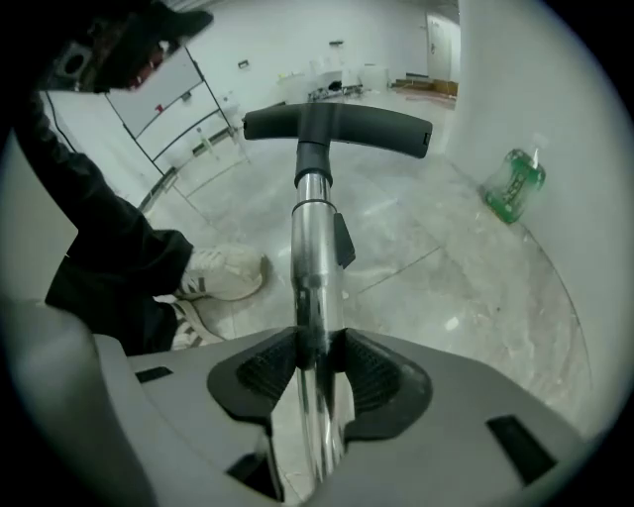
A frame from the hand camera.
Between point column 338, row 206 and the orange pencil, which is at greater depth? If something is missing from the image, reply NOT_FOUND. NOT_FOUND
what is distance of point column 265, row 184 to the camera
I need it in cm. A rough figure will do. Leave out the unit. 48
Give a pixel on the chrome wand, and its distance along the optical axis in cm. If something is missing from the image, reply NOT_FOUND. column 315, row 288, 11 cm
